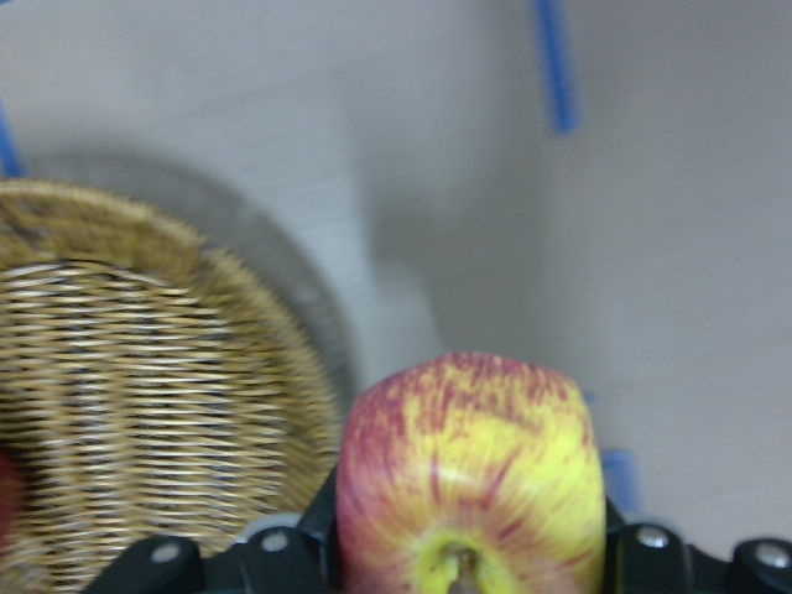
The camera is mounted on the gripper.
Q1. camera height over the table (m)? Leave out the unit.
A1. 0.257

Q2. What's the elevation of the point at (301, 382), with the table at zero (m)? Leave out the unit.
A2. 0.018

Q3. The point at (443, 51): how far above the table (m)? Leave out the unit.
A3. 0.000

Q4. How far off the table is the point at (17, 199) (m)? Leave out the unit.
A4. 0.037

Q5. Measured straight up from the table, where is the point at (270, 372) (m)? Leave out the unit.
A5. 0.015

